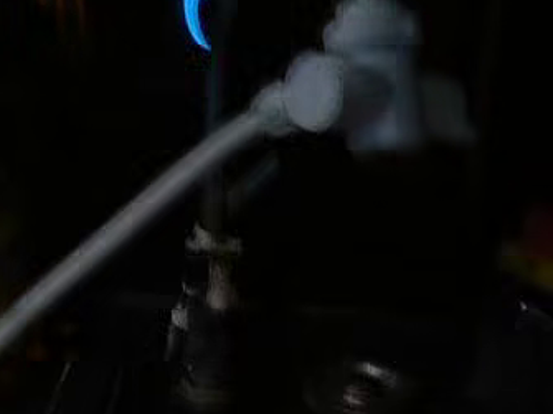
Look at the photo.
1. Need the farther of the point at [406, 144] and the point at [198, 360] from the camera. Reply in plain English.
The farther one is the point at [198, 360].
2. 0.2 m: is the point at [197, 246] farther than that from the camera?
yes
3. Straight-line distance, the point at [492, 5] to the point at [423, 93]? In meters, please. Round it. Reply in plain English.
About 0.21 m.
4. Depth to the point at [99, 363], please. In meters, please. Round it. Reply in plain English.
Around 0.09 m.
